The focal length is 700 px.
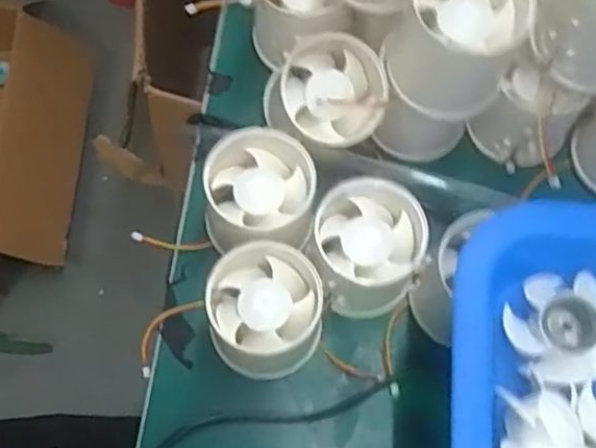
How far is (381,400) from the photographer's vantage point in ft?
1.11

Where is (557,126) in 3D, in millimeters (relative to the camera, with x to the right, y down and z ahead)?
(134, -49, 367)

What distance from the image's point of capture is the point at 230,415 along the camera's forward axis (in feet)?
1.10

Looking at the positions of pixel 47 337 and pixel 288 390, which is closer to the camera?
pixel 288 390

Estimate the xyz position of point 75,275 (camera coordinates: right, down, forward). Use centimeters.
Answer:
(-34.8, 8.2, 108.9)

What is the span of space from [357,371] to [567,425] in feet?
0.38

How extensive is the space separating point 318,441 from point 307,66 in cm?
18.2

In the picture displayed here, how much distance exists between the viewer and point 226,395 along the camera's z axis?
0.34 meters

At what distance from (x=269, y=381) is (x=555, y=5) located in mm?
218

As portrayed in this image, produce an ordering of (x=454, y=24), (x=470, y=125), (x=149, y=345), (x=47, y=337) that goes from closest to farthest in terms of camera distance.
(x=454, y=24) < (x=149, y=345) < (x=470, y=125) < (x=47, y=337)

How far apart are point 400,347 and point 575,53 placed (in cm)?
15.9

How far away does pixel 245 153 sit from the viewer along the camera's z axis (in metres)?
0.35

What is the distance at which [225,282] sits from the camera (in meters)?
0.32

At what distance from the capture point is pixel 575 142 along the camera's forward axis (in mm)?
388

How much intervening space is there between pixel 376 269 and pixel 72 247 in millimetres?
850

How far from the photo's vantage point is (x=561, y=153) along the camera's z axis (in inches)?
15.47

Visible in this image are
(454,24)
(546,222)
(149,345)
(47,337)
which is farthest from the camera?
(47,337)

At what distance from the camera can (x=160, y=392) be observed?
0.34 m

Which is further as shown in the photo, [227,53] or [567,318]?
[227,53]

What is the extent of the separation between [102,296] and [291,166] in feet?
2.69

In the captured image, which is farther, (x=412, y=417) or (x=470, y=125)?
(x=470, y=125)

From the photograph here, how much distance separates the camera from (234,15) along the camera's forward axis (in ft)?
1.36

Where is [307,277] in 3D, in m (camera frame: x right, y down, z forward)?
(0.004, 0.024, 0.314)
